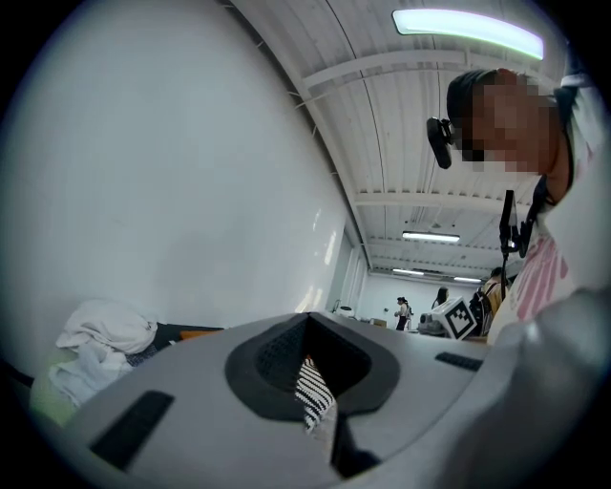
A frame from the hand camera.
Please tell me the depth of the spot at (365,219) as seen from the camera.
approximately 2.93 m
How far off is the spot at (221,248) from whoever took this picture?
approximately 0.72 m
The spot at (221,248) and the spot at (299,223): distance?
approximately 0.76 m
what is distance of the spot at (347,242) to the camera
approximately 3.41 m
